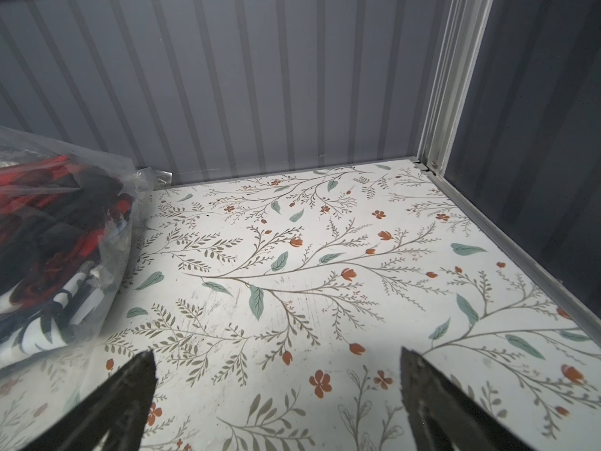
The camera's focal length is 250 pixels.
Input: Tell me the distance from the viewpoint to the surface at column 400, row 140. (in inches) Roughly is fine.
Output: 19 inches
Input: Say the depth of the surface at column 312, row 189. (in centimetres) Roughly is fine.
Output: 39 centimetres
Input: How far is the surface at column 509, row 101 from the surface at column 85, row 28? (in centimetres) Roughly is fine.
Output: 59 centimetres
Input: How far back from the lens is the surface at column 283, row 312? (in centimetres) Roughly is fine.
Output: 24 centimetres
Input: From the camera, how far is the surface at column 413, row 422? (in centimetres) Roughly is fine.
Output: 9 centimetres
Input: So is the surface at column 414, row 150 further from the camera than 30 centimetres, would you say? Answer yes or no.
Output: Yes
